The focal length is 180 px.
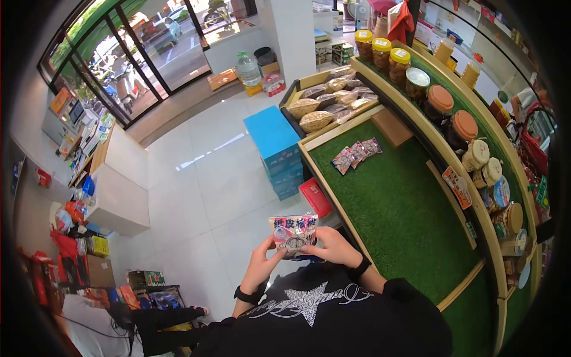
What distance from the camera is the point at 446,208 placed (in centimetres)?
70.7

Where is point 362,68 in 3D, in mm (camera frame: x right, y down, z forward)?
(316, -425, 592)

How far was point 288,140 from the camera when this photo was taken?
1.00 meters

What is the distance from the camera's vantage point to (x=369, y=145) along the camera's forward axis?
85.8 centimetres

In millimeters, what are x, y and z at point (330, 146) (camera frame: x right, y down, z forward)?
(252, -149, 955)

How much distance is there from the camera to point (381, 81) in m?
0.55

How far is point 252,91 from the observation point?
81.45 inches

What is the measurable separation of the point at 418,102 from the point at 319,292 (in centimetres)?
63.7

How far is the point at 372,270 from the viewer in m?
0.33

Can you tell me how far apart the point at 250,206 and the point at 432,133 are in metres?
1.39

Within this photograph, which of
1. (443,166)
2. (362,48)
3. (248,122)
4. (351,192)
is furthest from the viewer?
(248,122)

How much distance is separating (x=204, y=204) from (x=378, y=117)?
5.134ft

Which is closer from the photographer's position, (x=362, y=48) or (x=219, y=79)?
(x=362, y=48)

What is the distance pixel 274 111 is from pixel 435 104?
3.004 ft

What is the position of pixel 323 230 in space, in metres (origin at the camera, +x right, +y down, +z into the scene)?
(0.089, 0.123, 0.383)

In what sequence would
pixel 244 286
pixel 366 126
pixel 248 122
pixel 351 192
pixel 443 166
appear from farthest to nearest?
pixel 248 122, pixel 366 126, pixel 351 192, pixel 443 166, pixel 244 286

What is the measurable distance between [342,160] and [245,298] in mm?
746

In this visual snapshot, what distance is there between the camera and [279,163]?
1.06m

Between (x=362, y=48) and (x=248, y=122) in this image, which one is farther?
(x=248, y=122)

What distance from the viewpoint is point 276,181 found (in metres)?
1.19

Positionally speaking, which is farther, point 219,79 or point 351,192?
point 219,79

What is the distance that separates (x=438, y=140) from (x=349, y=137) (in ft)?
1.79

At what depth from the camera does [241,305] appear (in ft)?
1.05
